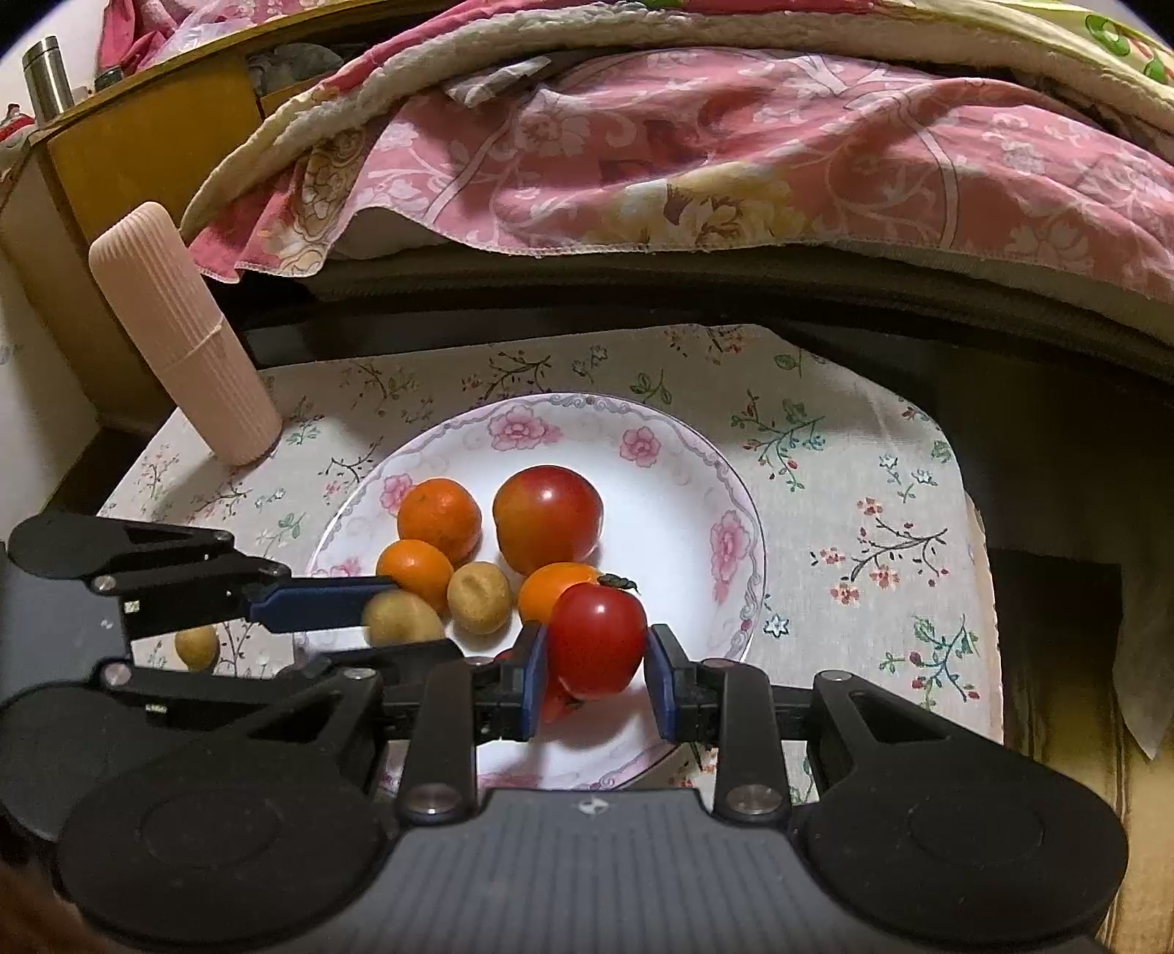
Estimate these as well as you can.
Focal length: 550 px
the tall pale pink ribbed cylinder is the destination; in depth from the camera, the tan fruit at (397,614) goes farther
Sliding the tall pale pink ribbed cylinder over to the white flowered plate at (682,531) would move it in the image in this vertical direction: down.
In this photo, the way the tall pale pink ribbed cylinder must go, left or right, to reach the orange at (438,511) is right.
Vertical direction in the photo, the tall pale pink ribbed cylinder to the tan fruit at (397,614): down.
Which way the orange at (438,511) moves to reach the white flowered plate at (682,531), left or right in the image: right.
